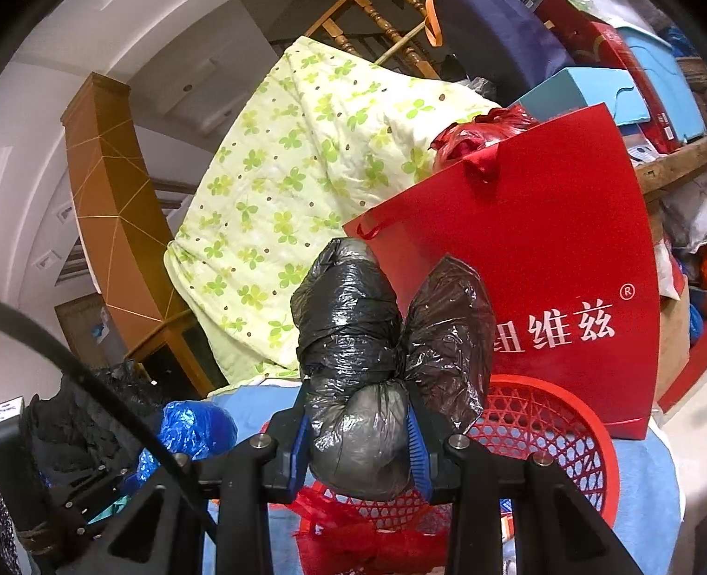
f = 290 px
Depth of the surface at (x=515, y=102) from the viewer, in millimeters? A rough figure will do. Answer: The surface at (x=515, y=102) appears at a camera distance of 427mm.
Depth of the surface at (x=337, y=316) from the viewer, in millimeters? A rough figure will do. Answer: The surface at (x=337, y=316) appears at a camera distance of 111mm.
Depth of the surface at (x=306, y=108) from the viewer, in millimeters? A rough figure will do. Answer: The surface at (x=306, y=108) appears at a camera distance of 939mm.
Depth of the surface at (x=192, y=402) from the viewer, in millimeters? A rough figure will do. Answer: The surface at (x=192, y=402) appears at a camera distance of 197mm.
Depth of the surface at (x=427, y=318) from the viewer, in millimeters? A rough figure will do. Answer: The surface at (x=427, y=318) appears at a camera distance of 120mm.
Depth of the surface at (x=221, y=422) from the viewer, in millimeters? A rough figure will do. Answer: The surface at (x=221, y=422) appears at a camera distance of 201mm.
